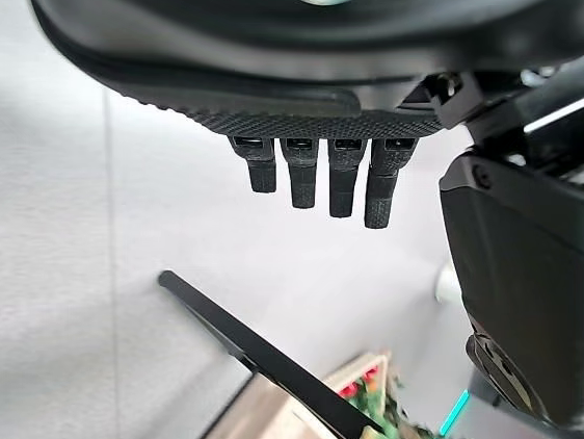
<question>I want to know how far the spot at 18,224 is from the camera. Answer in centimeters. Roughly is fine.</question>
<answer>Maybe 49 centimeters.</answer>
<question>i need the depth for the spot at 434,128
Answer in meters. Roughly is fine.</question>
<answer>It's roughly 0.08 meters from the lens.</answer>
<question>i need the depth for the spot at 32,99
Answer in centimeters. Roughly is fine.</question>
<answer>That's 47 centimeters.</answer>
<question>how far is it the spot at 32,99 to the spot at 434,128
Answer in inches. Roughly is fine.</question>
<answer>My estimate is 23 inches.</answer>
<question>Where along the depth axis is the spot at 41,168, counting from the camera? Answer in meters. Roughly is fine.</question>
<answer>Approximately 0.49 meters.</answer>
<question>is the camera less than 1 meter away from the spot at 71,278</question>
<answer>yes</answer>
